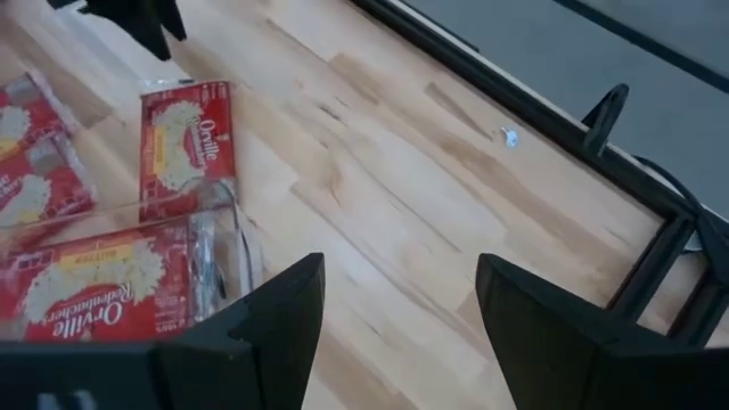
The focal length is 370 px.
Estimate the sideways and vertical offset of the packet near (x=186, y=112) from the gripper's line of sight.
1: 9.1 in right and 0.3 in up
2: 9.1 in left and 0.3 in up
2

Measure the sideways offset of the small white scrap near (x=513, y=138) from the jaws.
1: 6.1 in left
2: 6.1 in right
2

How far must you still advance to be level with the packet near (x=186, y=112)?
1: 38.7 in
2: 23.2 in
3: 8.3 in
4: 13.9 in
4

